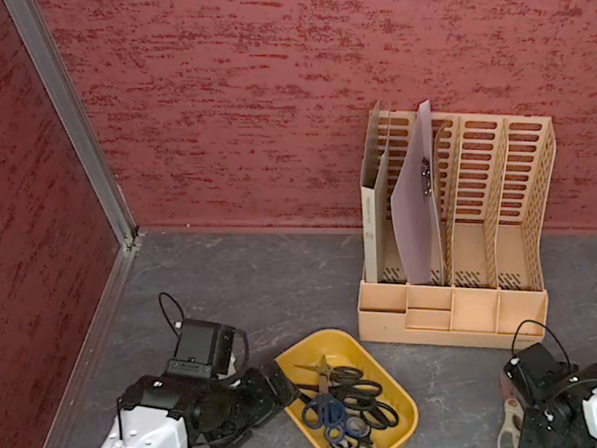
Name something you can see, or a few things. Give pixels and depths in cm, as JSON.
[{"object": "beige folder in organizer", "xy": [372, 250], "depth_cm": 96.2}, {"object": "lilac folder in organizer", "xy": [421, 252], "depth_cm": 109.9}]
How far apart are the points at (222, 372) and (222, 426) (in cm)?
7.1
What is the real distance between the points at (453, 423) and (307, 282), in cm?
40.3
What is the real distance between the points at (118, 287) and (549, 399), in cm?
89.1
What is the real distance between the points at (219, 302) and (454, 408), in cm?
48.8
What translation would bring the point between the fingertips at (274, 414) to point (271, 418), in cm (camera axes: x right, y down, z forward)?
1.3, -1.5, -9.4
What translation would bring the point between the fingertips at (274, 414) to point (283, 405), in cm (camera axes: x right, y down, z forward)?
2.8, -3.1, -8.9
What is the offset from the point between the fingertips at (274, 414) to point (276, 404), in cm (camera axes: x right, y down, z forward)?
2.1, -3.4, -9.7
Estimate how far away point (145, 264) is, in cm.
118.0
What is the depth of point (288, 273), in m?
1.163
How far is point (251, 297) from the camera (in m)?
1.128
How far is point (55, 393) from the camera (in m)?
1.017
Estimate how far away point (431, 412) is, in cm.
97.5
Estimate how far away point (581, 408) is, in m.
0.642
